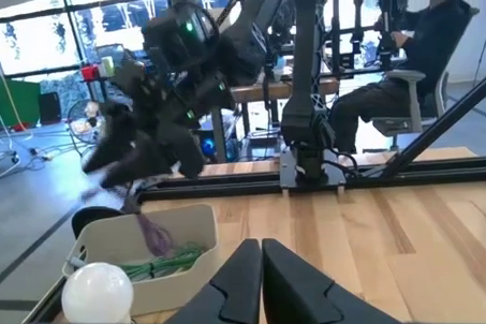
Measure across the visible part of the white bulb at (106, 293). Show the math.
Real size ≈ 5.5 cm
Endpoints: (62, 293), (132, 293)
Size in the image = 132 - 62 = 70 px
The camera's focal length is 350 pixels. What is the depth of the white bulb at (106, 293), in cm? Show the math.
Depth = focal length * real size / size in the image = 350 * 5.5 / 70 = 27.5 cm
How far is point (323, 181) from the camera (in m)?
0.673
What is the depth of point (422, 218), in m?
0.555
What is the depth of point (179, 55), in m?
0.402
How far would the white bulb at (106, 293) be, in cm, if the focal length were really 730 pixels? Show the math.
Depth = focal length * real size / size in the image = 730 * 5.5 / 70 = 57.4 cm
